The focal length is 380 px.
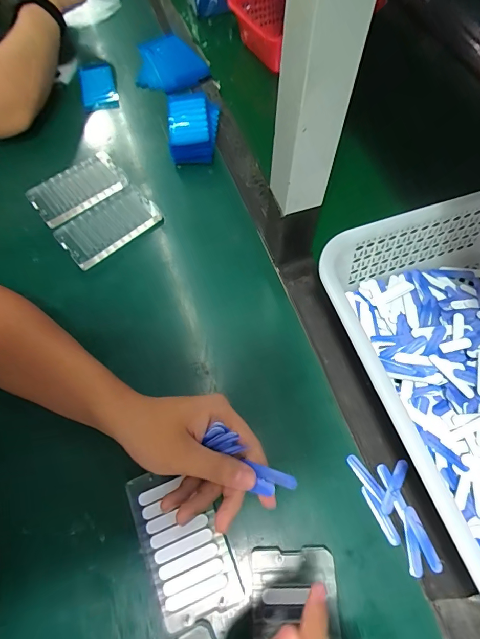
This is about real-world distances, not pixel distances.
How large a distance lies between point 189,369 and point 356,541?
22.1cm

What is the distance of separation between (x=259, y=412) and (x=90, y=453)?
0.549ft

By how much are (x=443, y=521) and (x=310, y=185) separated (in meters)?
0.300

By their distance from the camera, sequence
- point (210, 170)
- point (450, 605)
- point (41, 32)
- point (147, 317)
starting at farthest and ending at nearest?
point (41, 32) > point (210, 170) > point (147, 317) > point (450, 605)

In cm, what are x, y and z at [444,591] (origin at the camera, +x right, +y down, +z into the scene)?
(16.8, 22.4, 31.1)

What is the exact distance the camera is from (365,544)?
32.4cm

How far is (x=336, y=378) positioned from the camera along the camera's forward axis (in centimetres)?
39.6

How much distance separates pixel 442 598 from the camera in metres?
0.310

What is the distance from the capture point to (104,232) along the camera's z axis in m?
0.466

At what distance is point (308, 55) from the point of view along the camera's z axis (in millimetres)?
239

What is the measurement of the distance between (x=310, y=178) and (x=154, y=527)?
1.092 feet

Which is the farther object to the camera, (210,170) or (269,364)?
(210,170)

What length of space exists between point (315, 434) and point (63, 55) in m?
0.697

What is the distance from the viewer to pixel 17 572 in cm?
32.8

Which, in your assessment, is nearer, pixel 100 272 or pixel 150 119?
pixel 100 272

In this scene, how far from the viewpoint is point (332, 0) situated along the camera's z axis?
8.41 inches

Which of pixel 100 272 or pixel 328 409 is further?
pixel 100 272

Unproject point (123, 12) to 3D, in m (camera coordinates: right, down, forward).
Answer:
(-0.210, -0.553, 0.681)

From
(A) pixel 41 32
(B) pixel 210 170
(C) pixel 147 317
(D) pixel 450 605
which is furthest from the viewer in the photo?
(A) pixel 41 32

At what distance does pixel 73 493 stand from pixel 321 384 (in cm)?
25.7

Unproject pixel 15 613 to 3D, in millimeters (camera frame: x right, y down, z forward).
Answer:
(-187, 244, 315)

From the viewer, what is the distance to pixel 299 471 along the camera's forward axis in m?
0.359

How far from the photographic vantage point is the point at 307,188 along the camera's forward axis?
1.115ft
